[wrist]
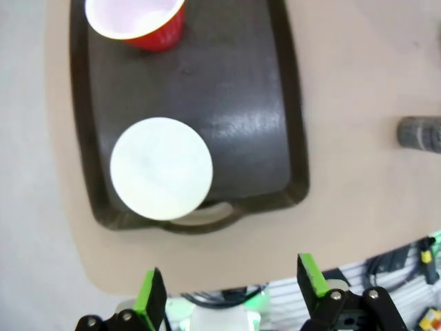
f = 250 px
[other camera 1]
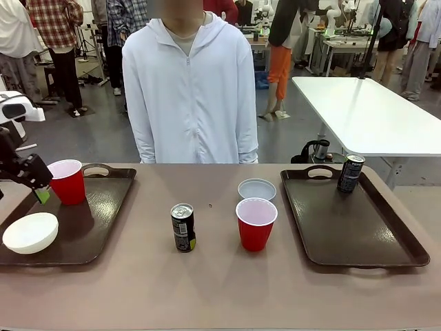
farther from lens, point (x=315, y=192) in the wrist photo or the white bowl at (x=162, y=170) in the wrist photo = Point (x=315, y=192) in the wrist photo
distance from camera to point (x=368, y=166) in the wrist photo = 0.35 meters
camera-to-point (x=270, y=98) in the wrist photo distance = 0.30 meters
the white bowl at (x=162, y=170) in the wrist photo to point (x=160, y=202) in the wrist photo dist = 0.03 meters
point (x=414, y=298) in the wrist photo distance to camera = 0.53 meters
